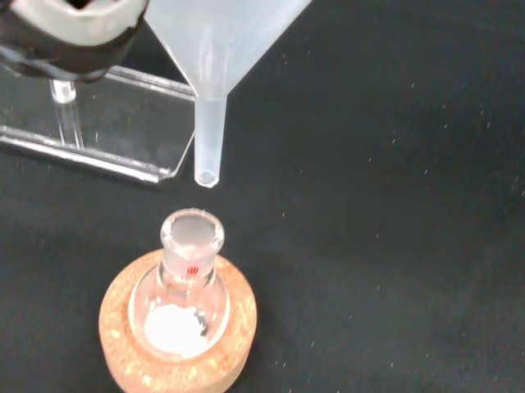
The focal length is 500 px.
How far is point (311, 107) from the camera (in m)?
0.423
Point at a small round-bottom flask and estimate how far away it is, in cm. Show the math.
Pixel: (179, 302)
Edge pixels: (150, 269), (229, 305)
Size in the image = √((229 − 150)² + (305 − 269)²) = 87 px
Real size ≈ 4.4 cm
Distance from the camera = focal length × real size ÷ size in the image = 500 × 4.4 ÷ 87 = 25.3 cm
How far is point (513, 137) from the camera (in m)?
0.438
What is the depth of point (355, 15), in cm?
52.8
